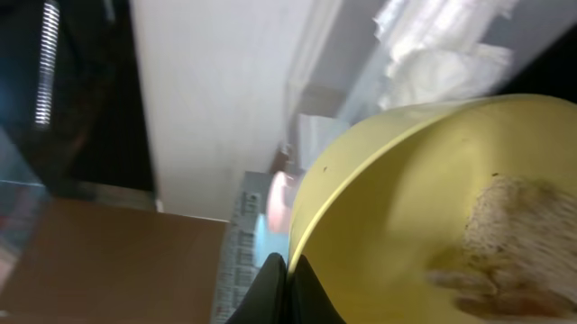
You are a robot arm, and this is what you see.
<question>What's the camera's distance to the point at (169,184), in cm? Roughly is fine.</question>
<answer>Close to 108 centimeters.</answer>
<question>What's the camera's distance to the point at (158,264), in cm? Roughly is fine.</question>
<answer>Close to 113 centimeters.</answer>
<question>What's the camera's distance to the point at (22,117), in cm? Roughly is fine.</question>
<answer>Close to 86 centimeters.</answer>
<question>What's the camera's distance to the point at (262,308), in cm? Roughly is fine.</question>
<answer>Close to 6 centimeters.</answer>
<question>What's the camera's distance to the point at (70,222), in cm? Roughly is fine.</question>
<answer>Close to 115 centimeters.</answer>
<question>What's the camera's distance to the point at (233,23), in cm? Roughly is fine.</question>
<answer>Close to 58 centimeters.</answer>
